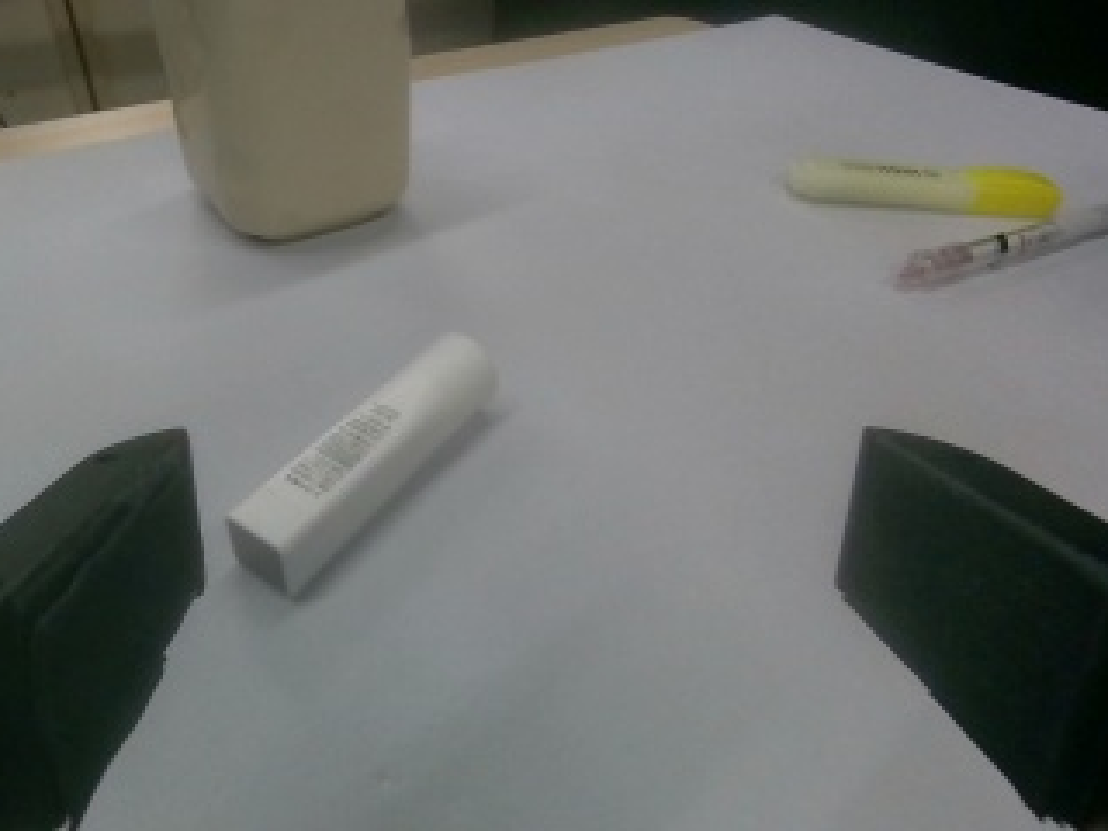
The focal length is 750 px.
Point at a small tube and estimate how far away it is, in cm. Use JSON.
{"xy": [320, 496], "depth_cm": 18.3}
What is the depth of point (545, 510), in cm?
20.9
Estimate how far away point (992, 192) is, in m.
0.347
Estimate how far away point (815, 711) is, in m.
0.168
